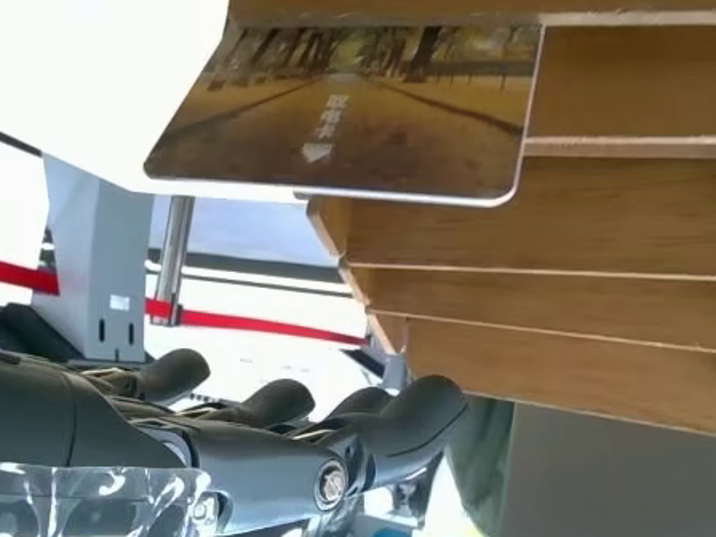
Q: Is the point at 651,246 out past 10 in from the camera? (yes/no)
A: no
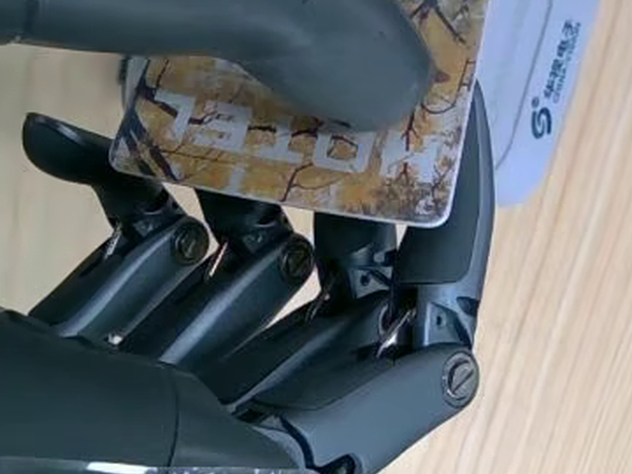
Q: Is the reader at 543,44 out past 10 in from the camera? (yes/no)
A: no
